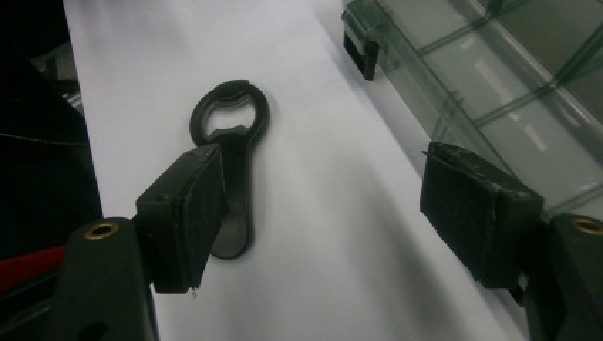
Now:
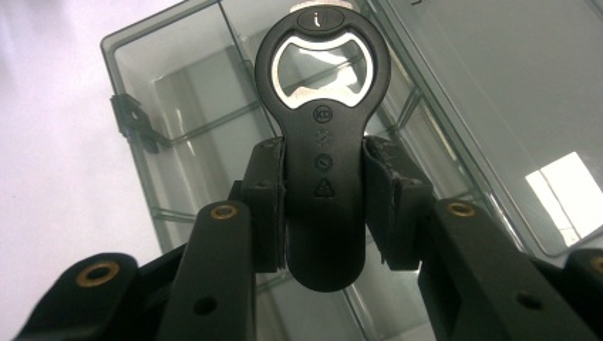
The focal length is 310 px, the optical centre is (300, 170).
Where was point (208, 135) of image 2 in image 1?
[426, 59]
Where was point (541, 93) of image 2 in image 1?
out of view
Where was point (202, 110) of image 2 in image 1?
[412, 35]
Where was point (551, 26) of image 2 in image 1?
out of view
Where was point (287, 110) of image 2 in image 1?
moved
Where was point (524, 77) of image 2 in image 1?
out of view
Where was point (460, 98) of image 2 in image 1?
out of view
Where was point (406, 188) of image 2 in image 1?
on the gripper
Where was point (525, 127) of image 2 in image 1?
out of view
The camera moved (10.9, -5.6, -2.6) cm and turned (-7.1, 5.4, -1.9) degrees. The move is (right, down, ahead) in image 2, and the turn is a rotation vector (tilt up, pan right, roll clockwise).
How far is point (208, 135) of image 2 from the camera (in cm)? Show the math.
Same point in image 1: (426, 59)
Lens distortion: small
Without the rotation = (426, 59) rotated by (7.1, -5.4, 1.9) degrees = (403, 22)
Shift in x = 403 − 208 = 195 px
Pixels from centre = 403 − 300 = 103 px
Depth = (focal length × move right − pixels from centre × move ahead) ÷ shift = (310 × 10.9 − 103 × (-2.6)) ÷ 195 = (3379 − (-267.8)) ÷ 195 = 3646.8 ÷ 195 = 18.7 cm
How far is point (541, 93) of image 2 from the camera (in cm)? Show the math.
Same point in image 1: out of view, so can't triangulate
Depth by eye ≈ 16.6 cm
